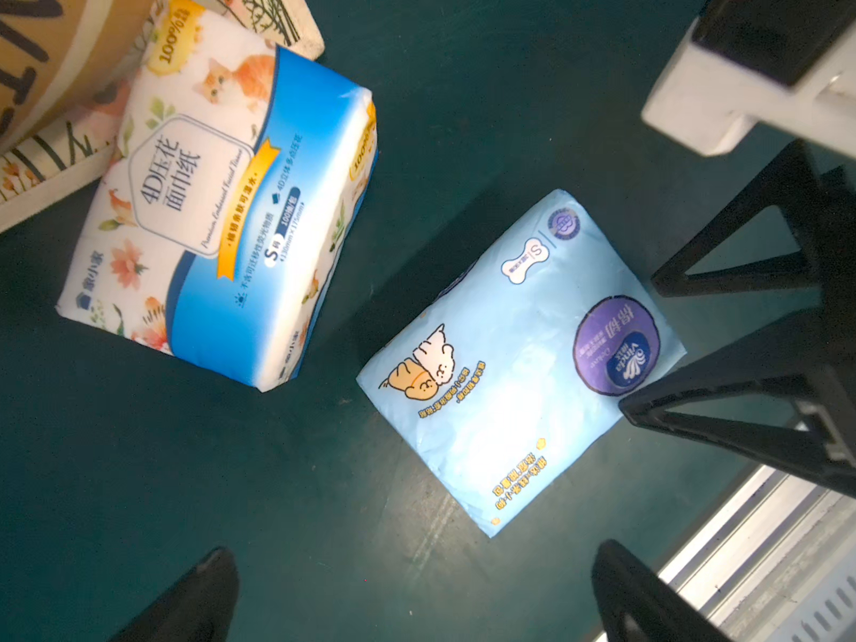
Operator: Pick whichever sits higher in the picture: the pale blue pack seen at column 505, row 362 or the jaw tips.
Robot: In the picture, the pale blue pack seen at column 505, row 362 appears higher than the jaw tips.
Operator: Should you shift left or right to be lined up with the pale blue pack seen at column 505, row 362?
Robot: From what I can see, right.
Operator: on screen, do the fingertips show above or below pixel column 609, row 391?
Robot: The fingertips appear below pixel column 609, row 391 in the image.
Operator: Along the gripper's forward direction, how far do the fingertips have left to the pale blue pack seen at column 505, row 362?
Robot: About 81 millimetres along the axis.
